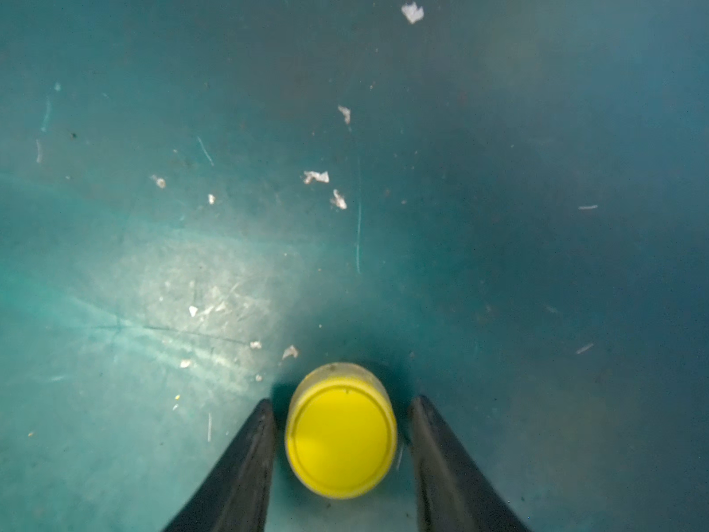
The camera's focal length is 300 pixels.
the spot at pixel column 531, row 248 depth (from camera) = 10.3 centimeters
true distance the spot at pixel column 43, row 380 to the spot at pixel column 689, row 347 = 21.3 centimeters
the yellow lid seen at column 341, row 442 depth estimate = 8.6 centimeters
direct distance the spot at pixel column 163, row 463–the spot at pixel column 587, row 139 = 17.1 centimeters
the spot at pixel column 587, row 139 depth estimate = 10.3 centimeters
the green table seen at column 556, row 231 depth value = 10.3 centimeters
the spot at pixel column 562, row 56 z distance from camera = 10.1 centimeters
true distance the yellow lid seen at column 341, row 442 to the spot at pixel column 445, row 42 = 12.0 centimeters
